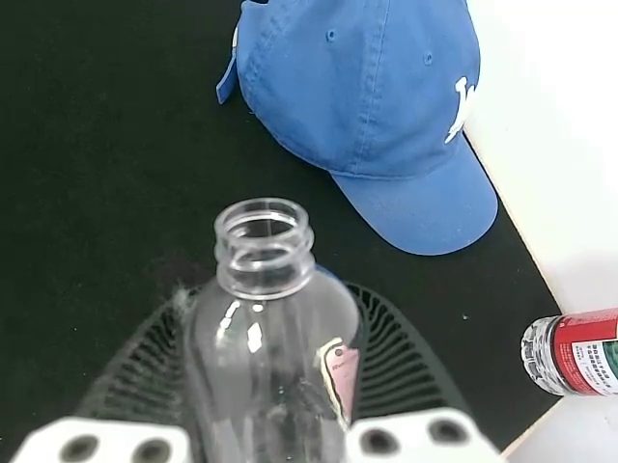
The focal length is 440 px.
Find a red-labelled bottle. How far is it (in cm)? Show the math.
Pixel: (569, 351)
Opposite edges: (569, 314), (569, 394)
Size in the image = 394 - 314 = 80 px
Real size ~ 5.8 cm
Depth = focal length * real size / size in the image = 440 * 5.8 / 80 = 31.9 cm
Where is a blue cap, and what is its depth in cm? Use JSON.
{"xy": [377, 106], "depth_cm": 27.8}
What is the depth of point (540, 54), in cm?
35.0
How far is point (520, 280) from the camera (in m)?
0.372
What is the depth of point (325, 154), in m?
0.302
